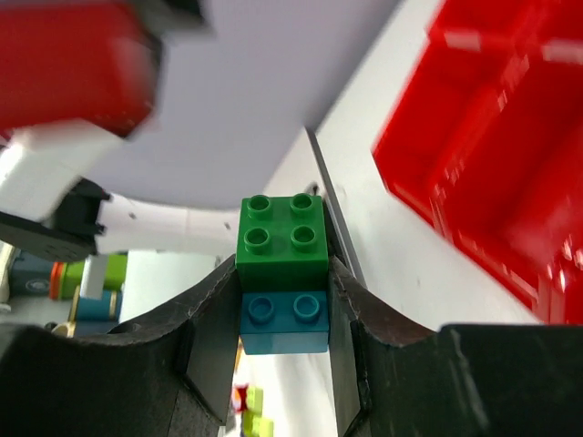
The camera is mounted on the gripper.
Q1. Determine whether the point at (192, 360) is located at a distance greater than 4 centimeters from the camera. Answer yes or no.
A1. Yes

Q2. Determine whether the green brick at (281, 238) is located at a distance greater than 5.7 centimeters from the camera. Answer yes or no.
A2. Yes

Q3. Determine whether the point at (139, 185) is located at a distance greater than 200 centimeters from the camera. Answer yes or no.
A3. No

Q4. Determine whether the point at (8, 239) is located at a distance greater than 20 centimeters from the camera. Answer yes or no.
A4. Yes

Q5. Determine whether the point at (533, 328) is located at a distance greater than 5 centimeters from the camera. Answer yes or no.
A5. No

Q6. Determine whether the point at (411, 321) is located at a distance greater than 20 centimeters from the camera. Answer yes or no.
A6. No

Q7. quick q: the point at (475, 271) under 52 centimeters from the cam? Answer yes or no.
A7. Yes

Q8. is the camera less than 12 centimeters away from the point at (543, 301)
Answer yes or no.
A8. No

